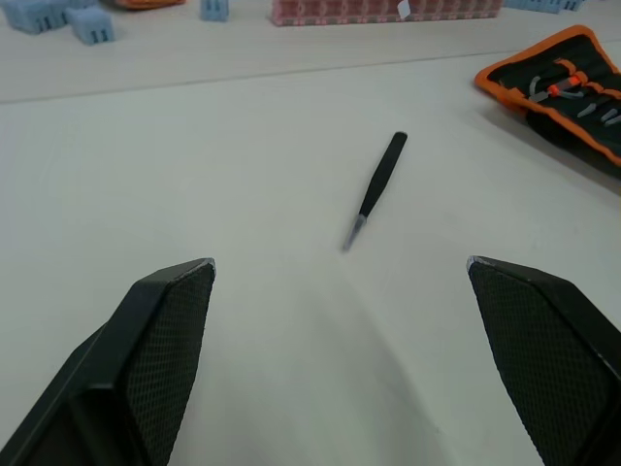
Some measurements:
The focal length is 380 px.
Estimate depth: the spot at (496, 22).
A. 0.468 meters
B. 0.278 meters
A. 0.468 meters

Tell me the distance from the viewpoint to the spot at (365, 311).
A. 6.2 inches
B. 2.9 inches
A. 6.2 inches

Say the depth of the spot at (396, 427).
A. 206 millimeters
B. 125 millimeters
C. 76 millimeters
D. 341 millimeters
B. 125 millimeters

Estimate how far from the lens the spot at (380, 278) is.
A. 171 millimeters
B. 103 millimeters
A. 171 millimeters

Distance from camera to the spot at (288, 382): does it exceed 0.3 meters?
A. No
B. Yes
A. No

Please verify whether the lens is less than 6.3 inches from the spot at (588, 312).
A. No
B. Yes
B. Yes

